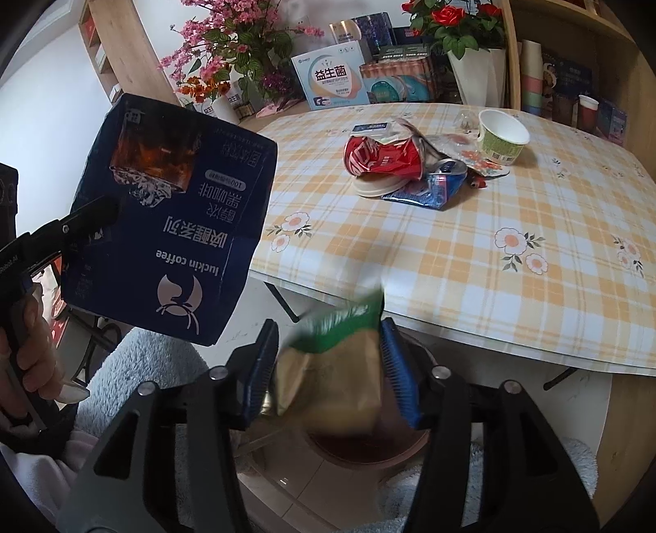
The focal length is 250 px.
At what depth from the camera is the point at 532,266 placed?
189mm

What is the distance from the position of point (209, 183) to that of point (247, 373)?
0.124m

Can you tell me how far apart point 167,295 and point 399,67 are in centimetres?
71.7

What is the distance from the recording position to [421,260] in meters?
0.237

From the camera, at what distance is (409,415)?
0.065 m

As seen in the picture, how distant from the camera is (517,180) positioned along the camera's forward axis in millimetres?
268

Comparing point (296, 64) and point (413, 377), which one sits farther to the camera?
point (296, 64)

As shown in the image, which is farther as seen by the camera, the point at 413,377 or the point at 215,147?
the point at 215,147

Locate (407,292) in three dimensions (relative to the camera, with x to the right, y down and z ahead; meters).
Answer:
(0.073, 0.027, 0.226)

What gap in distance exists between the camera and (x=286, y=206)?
36.9 centimetres

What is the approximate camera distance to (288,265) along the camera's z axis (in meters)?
0.300

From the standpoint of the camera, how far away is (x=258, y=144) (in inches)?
5.84

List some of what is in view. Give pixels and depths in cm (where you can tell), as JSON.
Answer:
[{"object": "brown bin", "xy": [369, 451], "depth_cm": 33.4}, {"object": "paper cup", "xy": [502, 135]}]

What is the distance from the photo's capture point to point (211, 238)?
160 mm

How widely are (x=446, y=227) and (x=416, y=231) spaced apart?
3.5 cm

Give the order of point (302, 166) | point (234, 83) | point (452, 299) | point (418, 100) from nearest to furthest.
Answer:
1. point (452, 299)
2. point (302, 166)
3. point (418, 100)
4. point (234, 83)

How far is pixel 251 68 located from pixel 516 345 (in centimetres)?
133.3

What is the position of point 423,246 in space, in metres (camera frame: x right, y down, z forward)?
(0.097, -0.017, 0.248)
